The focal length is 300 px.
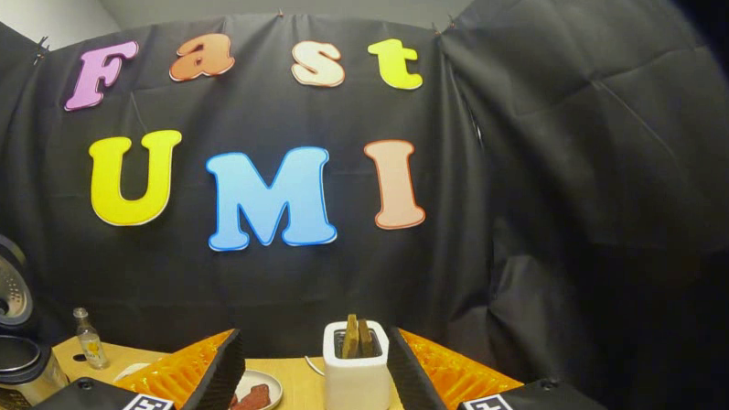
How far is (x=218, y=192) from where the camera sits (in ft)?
2.430

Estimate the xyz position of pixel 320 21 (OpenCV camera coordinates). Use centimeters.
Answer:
(-14.1, -84.9, 95.7)

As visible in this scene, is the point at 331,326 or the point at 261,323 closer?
the point at 331,326

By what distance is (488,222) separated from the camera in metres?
0.941

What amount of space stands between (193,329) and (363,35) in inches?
53.22

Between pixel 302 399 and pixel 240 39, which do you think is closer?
pixel 302 399

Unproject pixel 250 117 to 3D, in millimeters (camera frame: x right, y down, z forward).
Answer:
(-343, -310, 812)

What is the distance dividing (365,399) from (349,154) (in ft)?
2.413

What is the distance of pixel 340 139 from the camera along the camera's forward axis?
2.890 feet

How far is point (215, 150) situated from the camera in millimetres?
765

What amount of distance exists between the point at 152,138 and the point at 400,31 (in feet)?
3.625

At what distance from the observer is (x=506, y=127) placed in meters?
0.865

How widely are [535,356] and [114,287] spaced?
1.317m

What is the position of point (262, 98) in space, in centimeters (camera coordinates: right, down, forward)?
(-31.2, -39.1, 83.4)

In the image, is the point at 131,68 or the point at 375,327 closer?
the point at 375,327

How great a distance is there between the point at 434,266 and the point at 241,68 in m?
0.983

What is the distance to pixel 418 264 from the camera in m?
0.879

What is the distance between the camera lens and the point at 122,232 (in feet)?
2.091

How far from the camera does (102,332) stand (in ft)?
1.849

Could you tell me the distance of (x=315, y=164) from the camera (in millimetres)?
829

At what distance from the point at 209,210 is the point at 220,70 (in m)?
0.544
